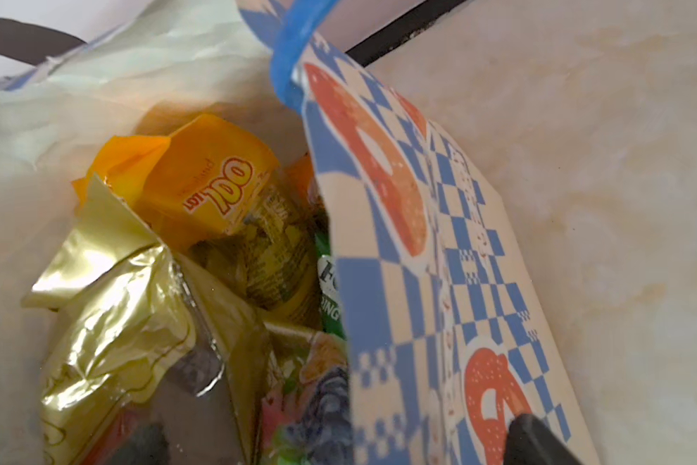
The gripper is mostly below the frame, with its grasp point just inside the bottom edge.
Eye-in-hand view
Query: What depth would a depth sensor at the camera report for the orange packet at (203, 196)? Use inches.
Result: 8.7 in or so.
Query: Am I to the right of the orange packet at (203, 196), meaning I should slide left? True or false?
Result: True
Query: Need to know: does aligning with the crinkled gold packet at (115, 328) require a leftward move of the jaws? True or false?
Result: True
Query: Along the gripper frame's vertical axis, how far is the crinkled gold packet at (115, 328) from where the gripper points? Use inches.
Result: Move 1.0 in down.
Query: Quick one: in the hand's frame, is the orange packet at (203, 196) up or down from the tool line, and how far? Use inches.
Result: The gripper should go 0.8 in down.
